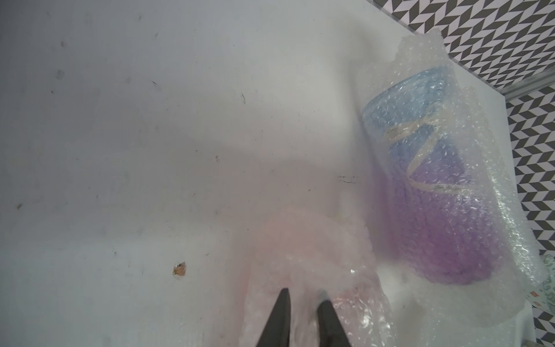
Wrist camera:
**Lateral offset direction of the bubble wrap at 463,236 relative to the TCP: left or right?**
right

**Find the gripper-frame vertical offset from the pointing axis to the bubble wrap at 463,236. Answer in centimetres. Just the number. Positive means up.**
-5.4

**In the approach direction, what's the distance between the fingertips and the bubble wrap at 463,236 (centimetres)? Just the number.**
9.4

